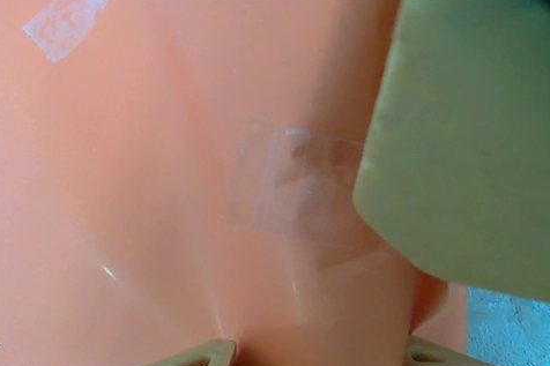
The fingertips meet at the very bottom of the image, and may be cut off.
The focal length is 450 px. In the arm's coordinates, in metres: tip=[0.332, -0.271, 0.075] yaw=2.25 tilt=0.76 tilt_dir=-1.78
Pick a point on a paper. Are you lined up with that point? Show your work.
Paper: pixel (148, 171)
Spot straight below the gripper: (308, 356)
Error right in the image ≈ -0.038 m
Error up in the image ≈ 0.040 m
Image right, in the arm's axes = (cos(yaw), sin(yaw)) = (cos(2.25), sin(2.25)) = (-0.628, 0.778)
Image up, in the arm's axes = (-sin(yaw), cos(yaw)) = (-0.778, -0.628)
Move = error right · image right + error up · image up = -0.038 · (-0.628, 0.778) + 0.040 · (-0.778, -0.628) = (-0.007, -0.055) m
Target = tip + move = (0.332, -0.271) + (-0.007, -0.055) = (0.325, -0.326) m
Distance to move = √((-0.007)² + (-0.055)²) = 0.055 m
Lined up (within 0.02 m)? 0.055 ≥ 0.02, so no
